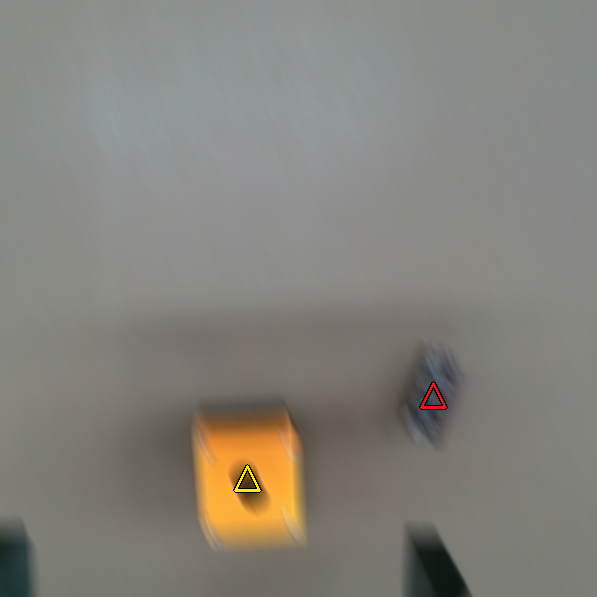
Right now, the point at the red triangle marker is 0.361 meters from the gripper tips.
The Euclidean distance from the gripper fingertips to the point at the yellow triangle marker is 0.325 meters.
